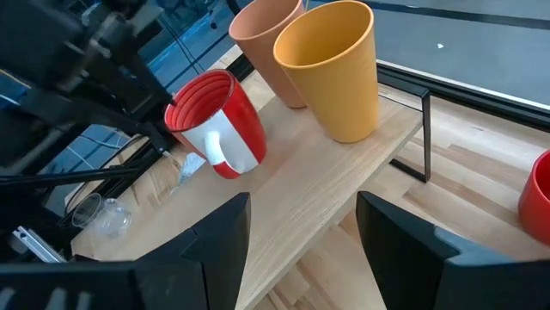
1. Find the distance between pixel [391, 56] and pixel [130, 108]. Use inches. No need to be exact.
Close to 76 in.
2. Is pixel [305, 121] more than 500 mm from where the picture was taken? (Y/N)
N.
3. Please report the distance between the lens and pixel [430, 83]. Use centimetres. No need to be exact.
It's about 47 cm away.
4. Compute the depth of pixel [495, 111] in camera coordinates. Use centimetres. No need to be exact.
Estimated at 41 cm.
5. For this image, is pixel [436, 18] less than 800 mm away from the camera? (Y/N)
N.
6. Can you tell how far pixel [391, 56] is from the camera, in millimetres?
Pixel [391, 56] sits about 1859 mm away.
